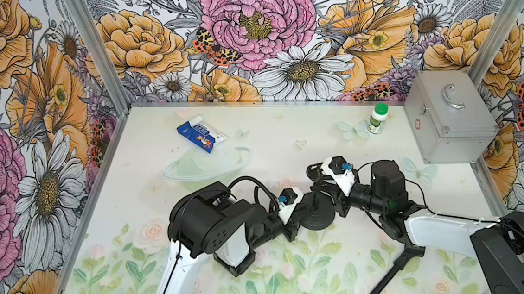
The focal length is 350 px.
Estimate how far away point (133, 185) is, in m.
1.039
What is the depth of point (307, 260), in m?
0.891
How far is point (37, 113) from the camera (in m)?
0.829
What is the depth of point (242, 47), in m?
1.097
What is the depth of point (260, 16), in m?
1.017
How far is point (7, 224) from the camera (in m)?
0.738
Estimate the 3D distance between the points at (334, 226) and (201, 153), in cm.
46.0
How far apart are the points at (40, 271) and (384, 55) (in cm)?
110.8
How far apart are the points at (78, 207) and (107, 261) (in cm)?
21.6
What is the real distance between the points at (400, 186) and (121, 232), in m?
0.718
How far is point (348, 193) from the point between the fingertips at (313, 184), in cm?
10.8
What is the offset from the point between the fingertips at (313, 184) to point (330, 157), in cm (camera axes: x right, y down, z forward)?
2.8, -7.3, -10.0
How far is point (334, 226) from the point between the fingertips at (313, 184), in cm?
15.5
